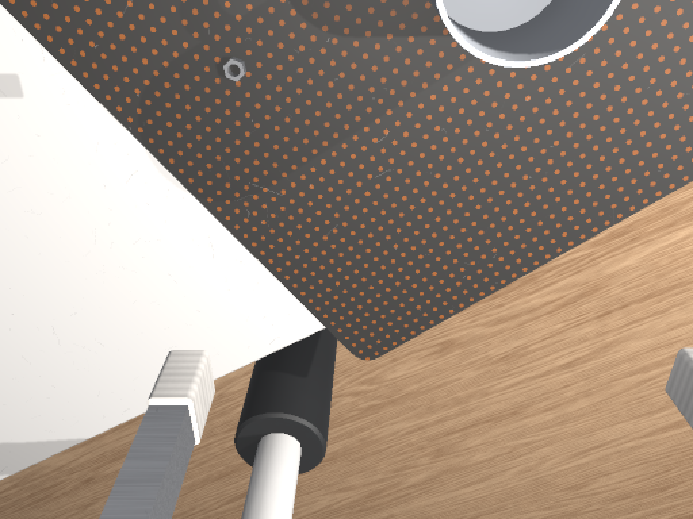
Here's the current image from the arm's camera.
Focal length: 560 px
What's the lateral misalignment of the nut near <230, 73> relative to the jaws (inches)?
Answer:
Something like 3.9 inches left.
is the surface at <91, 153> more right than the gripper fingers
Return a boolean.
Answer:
False
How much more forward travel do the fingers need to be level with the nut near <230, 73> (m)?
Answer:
0.289 meters or so.
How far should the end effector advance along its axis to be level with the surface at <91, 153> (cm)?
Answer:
30.0 centimeters or so.
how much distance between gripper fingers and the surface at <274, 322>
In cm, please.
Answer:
It's 37.2 centimeters.
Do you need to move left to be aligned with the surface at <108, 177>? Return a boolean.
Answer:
True
